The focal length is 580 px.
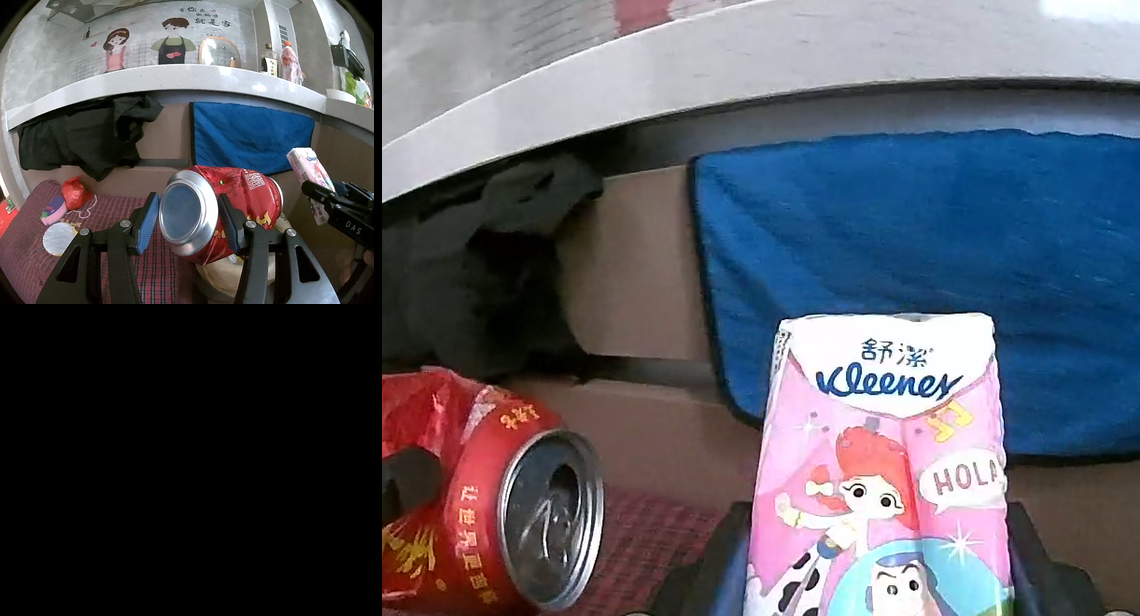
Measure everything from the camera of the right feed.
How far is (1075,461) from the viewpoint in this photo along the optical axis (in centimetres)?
26.2

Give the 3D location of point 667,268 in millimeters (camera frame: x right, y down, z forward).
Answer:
(-60, -26, 362)

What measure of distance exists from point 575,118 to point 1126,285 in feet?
1.056

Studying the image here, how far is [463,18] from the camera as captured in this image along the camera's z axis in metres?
1.050

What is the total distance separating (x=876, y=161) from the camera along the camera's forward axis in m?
0.271

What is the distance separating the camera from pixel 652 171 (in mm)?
345

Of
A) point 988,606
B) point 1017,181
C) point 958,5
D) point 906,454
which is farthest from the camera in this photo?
point 1017,181

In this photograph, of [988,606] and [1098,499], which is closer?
[988,606]

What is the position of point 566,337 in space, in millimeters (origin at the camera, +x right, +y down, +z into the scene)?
(-142, 19, 400)

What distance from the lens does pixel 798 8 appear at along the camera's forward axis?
24.9 centimetres

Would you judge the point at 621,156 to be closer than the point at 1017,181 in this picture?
No

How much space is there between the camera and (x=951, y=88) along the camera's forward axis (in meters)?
0.250

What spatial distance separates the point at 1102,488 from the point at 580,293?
1.210 ft

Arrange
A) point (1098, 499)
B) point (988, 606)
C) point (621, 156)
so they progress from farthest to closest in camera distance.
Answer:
1. point (621, 156)
2. point (1098, 499)
3. point (988, 606)

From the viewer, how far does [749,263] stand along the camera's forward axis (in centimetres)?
31.5

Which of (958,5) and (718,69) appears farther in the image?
(718,69)

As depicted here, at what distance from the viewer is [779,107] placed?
0.297m

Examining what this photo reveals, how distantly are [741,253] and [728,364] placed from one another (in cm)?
6.7

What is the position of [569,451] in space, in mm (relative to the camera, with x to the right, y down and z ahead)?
(-55, 38, 152)

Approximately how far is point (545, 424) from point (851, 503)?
9.0 centimetres

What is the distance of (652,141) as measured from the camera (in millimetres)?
339

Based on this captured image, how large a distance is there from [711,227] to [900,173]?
0.111 m

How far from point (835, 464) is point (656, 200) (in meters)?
0.274
